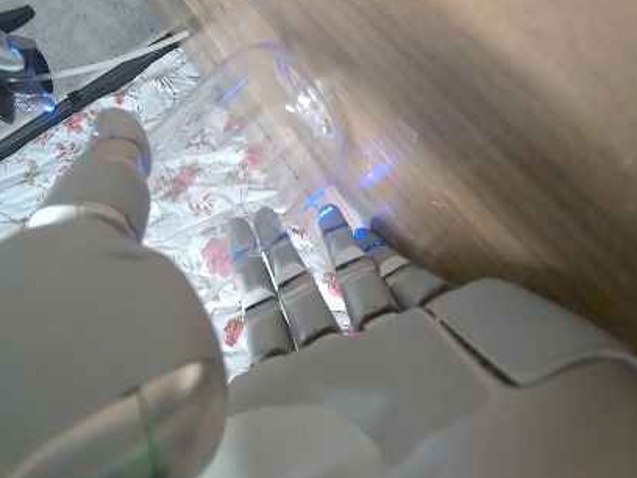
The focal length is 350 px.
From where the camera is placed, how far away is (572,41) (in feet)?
0.164

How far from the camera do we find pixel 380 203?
15.9cm

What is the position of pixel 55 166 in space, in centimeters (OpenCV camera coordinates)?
(-56.6, -14.2, 75.2)

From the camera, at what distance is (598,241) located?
64mm

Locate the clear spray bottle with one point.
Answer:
(278, 107)

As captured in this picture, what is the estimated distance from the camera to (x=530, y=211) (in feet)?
0.248

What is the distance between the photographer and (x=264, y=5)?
0.151 metres

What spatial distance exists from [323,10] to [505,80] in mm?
66

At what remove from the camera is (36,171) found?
2.479ft

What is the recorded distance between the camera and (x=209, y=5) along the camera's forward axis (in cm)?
24.6

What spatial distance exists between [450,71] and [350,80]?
0.049 meters

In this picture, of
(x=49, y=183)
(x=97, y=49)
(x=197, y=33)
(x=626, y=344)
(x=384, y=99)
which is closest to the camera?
(x=626, y=344)

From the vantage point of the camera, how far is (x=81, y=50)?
31.62 inches

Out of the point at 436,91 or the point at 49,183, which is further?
the point at 49,183

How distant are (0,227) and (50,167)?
14.7cm

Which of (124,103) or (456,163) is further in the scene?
(124,103)

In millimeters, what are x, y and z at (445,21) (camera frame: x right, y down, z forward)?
(24, -38, 68)

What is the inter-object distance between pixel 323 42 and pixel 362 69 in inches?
0.90
